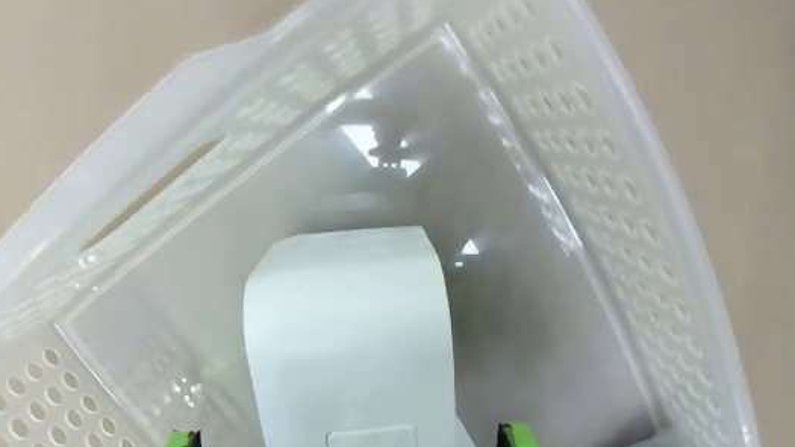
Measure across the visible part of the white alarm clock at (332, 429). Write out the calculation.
Actual size ≈ 4.6 cm
Endpoints: (264, 435), (457, 419)
Size in the image = sqrt((457 - 264)^2 + (435 - 419)^2) = 194 px
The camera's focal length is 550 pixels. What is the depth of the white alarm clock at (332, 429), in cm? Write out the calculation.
Distance = focal length * actual size / size in the image = 550 * 4.6 / 194 = 13.0 cm
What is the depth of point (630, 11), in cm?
15.2
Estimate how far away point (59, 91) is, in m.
0.182
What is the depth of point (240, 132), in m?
0.137
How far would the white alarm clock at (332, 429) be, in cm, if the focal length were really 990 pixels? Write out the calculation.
Distance = focal length * actual size / size in the image = 990 * 4.6 / 194 = 23.5 cm
